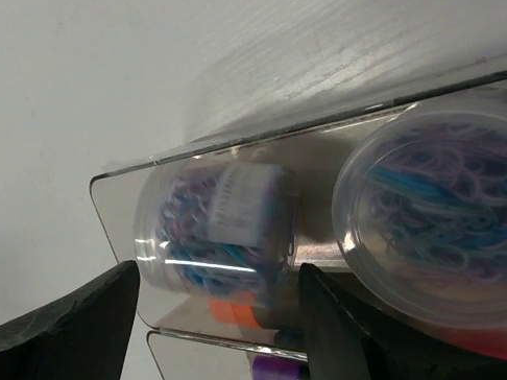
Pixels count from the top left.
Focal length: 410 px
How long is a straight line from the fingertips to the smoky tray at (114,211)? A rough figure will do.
About 16cm straight-line.

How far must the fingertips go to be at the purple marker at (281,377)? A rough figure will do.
10cm away.

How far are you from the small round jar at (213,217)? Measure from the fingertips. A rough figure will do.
The gap is 2cm.

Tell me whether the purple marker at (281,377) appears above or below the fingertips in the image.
In the image, the purple marker at (281,377) is below the fingertips.

